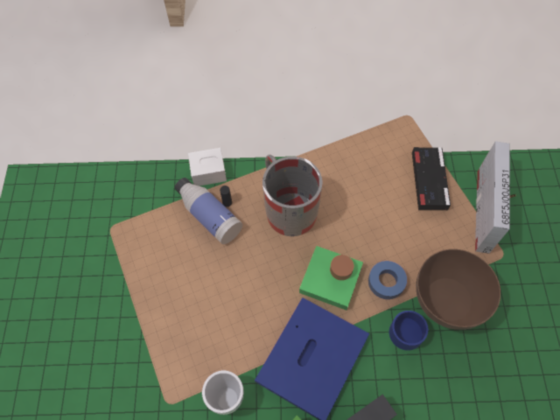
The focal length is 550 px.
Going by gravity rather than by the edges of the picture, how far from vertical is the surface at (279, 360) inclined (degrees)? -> 90
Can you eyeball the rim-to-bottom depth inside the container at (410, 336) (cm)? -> 3.2
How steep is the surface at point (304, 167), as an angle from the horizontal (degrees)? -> 90
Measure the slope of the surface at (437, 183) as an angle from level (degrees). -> 0
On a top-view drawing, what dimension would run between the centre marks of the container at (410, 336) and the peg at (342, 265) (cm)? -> 14.6
